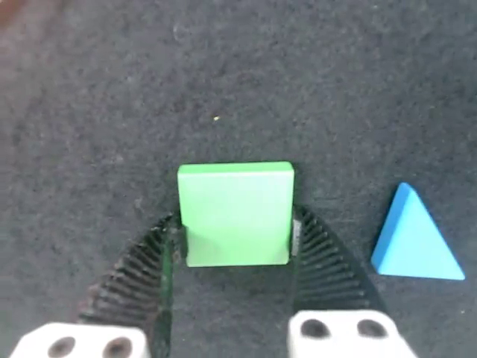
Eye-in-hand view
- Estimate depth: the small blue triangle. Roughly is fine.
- Along the camera's viewing axis, the small blue triangle is 12 centimetres out.
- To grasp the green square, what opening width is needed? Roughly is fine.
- The span of the green square from edge to edge is 4 centimetres.
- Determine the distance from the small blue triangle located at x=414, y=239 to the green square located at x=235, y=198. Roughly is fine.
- As the crow flies, the small blue triangle to the green square is 7 centimetres.
